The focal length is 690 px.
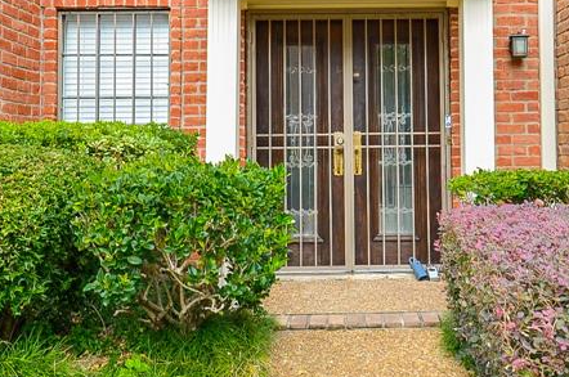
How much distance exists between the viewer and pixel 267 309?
5162mm

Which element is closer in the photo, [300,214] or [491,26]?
[491,26]

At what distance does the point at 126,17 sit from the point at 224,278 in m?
3.78

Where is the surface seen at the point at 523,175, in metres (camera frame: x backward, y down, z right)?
(-4.84, -0.09, 1.74)

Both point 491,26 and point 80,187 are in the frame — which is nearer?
point 80,187

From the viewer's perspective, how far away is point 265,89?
258 inches

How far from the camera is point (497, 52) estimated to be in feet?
20.2

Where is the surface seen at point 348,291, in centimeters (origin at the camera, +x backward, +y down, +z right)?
(-562, 82, 53)

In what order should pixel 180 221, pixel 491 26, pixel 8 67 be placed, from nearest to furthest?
pixel 180 221 → pixel 491 26 → pixel 8 67

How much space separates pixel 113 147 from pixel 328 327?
2096 mm

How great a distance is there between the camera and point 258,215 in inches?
142

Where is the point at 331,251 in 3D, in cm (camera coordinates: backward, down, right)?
(-655, 58, 46)

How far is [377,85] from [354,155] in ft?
2.30

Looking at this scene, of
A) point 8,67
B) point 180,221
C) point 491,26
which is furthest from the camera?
point 8,67

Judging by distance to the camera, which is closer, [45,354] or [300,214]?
[45,354]

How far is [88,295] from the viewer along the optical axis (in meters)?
4.14

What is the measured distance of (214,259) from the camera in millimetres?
3582

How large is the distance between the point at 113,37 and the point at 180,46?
688 mm

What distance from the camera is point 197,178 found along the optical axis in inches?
141

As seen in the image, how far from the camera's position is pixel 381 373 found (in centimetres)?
388

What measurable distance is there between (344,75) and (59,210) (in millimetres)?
3456

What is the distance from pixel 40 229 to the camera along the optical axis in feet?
11.6

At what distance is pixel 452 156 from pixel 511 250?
11.4ft
